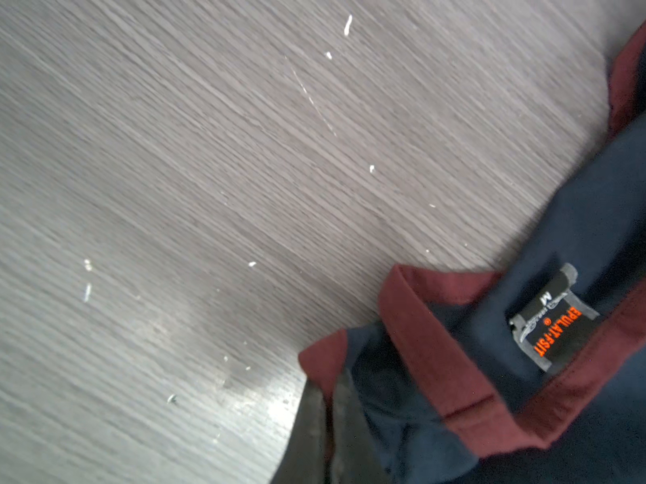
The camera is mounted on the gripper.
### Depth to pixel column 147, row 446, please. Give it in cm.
about 11.8 cm

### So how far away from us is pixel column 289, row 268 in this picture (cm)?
about 12.8 cm

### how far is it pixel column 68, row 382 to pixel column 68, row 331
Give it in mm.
about 20 mm

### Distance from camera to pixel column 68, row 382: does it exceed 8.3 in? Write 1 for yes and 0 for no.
0

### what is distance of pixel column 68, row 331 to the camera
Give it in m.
about 0.113 m

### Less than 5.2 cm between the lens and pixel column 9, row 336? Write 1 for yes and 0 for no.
0

